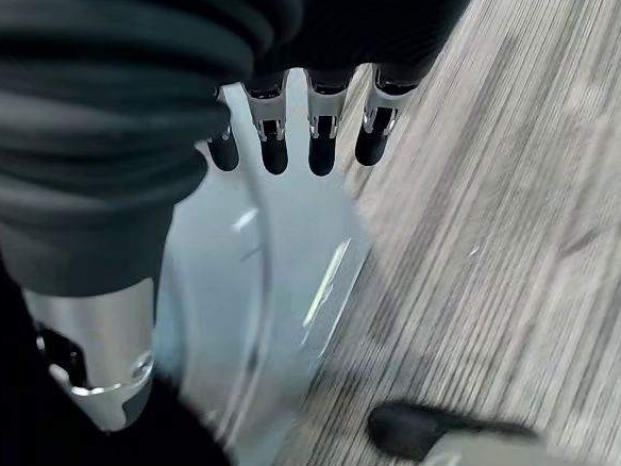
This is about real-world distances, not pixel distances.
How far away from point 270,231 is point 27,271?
14.1 centimetres

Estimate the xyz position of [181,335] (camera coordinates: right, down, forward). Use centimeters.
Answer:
(-6.0, 4.7, 14.9)

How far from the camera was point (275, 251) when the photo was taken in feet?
0.659

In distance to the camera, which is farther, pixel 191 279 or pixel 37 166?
pixel 191 279

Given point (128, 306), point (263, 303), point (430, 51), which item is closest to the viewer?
point (128, 306)

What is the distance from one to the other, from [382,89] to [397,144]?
0.386m

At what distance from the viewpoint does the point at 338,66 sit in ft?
0.270

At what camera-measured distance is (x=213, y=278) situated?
15.7 cm

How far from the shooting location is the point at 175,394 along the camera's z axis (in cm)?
15.4

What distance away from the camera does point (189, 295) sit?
0.481 feet

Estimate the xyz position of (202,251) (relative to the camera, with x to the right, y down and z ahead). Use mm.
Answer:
(-48, 8, 147)

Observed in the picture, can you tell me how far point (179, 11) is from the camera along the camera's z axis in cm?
4.5

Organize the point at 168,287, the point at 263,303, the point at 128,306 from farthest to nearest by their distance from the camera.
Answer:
1. the point at 263,303
2. the point at 168,287
3. the point at 128,306

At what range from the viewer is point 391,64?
3.41 inches

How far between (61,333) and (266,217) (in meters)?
0.130

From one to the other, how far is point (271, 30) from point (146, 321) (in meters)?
0.060

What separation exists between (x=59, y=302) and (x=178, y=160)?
3.1 cm

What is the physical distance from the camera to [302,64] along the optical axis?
82mm

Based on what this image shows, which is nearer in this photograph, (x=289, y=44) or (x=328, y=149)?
(x=289, y=44)

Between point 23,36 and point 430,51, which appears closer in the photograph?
point 23,36

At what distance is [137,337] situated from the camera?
2.60 inches

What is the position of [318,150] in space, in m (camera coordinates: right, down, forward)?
(0.003, -0.037, 0.154)

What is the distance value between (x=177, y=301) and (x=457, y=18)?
0.134 metres
